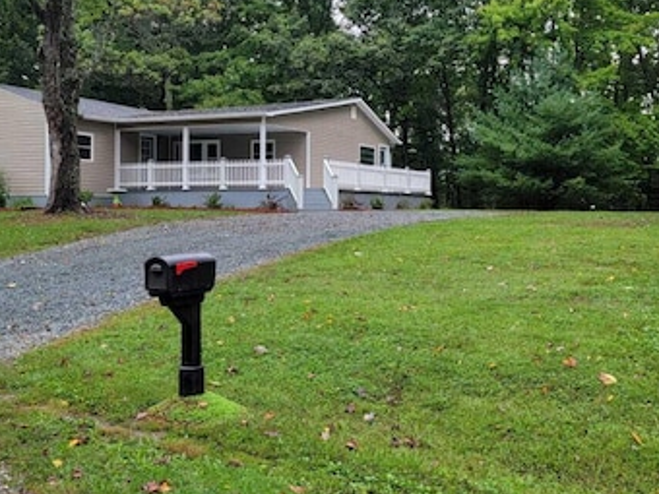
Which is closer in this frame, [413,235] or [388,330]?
[388,330]

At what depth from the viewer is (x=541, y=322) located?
6.13 metres

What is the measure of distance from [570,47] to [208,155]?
14.6 metres

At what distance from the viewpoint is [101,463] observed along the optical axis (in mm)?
3943

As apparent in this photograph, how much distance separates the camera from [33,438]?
14.4ft

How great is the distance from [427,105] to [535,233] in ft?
76.9

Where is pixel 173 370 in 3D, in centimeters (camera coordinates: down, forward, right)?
(87, 547, -110)

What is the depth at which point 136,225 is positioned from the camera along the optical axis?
15.7 m

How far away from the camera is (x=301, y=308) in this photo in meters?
7.05

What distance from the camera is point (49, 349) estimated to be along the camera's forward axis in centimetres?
639

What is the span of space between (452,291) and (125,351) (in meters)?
3.23

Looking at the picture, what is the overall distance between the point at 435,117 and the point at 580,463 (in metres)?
32.1

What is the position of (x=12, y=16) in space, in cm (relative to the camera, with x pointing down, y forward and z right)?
(-888, 2902, -1212)

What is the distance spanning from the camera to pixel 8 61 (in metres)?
32.2

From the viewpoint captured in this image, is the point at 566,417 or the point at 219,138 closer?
the point at 566,417

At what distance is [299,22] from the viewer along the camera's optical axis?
31.3 m

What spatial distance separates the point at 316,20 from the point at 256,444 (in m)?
32.3

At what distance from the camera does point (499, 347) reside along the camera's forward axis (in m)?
5.55

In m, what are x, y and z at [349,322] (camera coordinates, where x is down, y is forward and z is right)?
(0.64, 6.44, 0.18)

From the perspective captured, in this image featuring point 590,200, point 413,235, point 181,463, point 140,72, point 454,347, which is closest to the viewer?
point 181,463

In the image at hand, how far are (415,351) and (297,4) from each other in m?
30.8

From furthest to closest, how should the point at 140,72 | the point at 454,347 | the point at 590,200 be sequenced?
the point at 140,72
the point at 590,200
the point at 454,347
